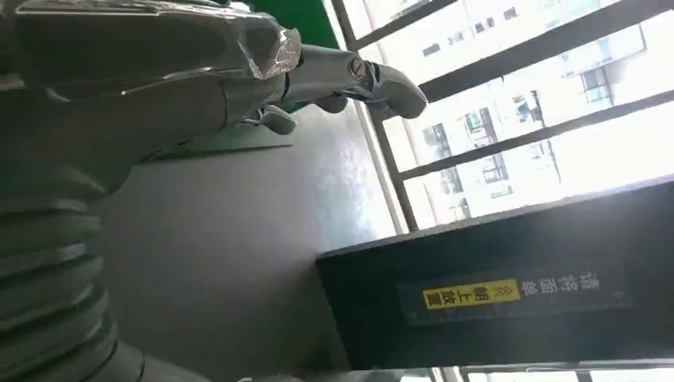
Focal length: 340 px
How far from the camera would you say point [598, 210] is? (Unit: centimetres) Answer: 28.2cm.
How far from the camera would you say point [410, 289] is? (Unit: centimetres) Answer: 37.1cm.
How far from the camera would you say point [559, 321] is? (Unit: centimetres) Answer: 31.2cm.
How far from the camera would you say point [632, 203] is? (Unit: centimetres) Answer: 27.0cm.
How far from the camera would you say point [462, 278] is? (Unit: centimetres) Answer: 34.4cm.
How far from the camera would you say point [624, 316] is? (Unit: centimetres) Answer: 28.7cm.
